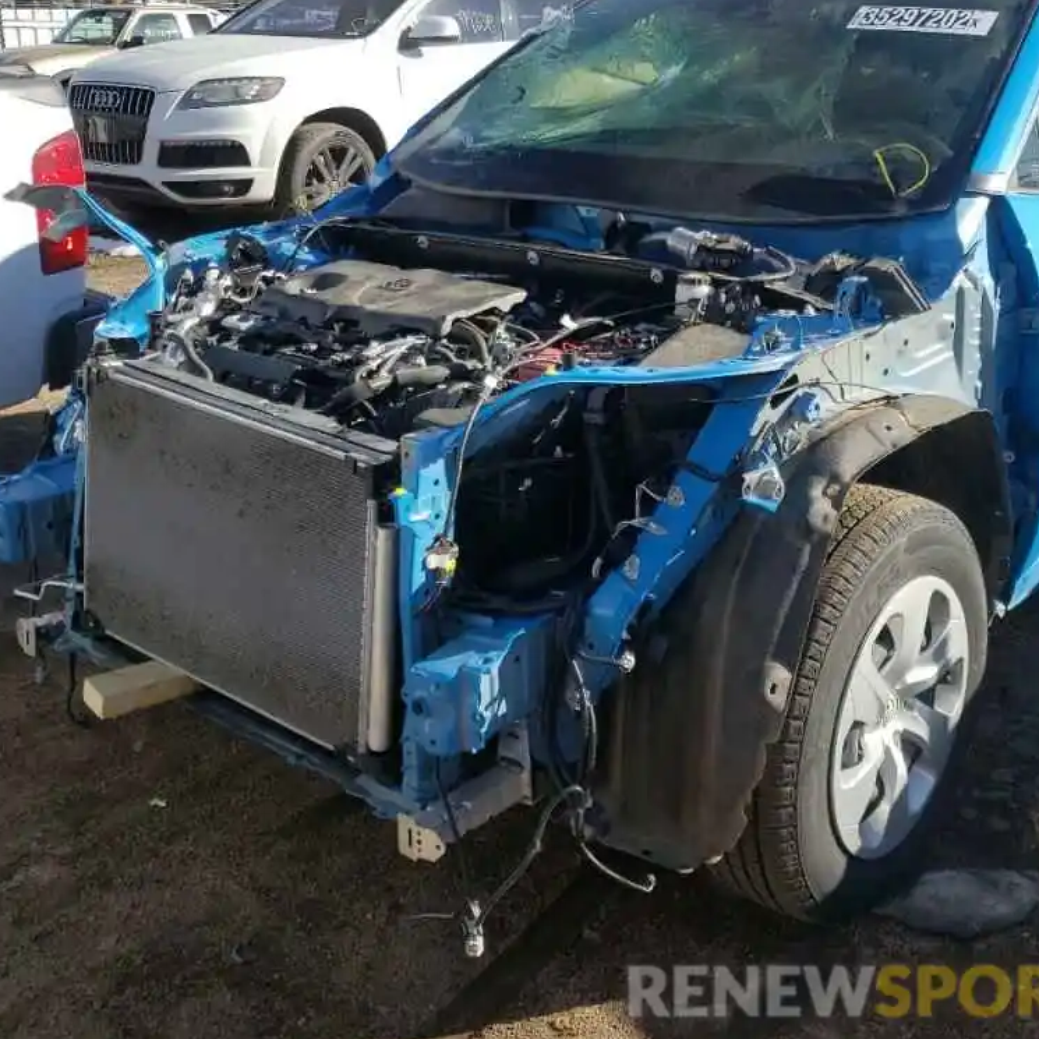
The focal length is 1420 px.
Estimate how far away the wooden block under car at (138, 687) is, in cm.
286.7
